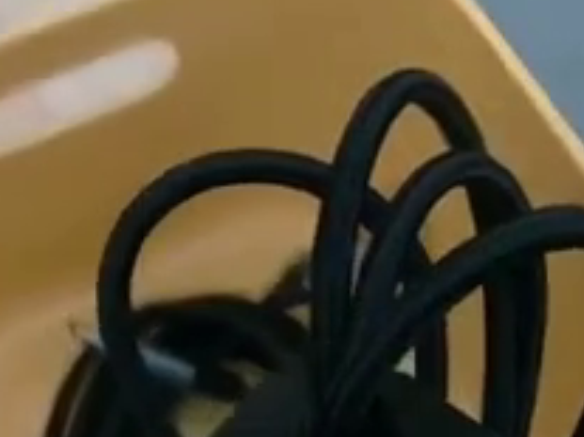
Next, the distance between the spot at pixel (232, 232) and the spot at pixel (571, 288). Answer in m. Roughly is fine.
Approx. 0.09 m.
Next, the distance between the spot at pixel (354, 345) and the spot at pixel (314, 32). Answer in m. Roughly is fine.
Approx. 0.10 m.
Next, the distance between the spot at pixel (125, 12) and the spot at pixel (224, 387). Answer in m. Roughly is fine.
Approx. 0.08 m.
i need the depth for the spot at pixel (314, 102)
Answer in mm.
Approx. 196 mm.
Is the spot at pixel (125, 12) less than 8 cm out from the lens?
No.
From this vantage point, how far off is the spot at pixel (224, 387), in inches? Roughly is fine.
Approx. 8 in.
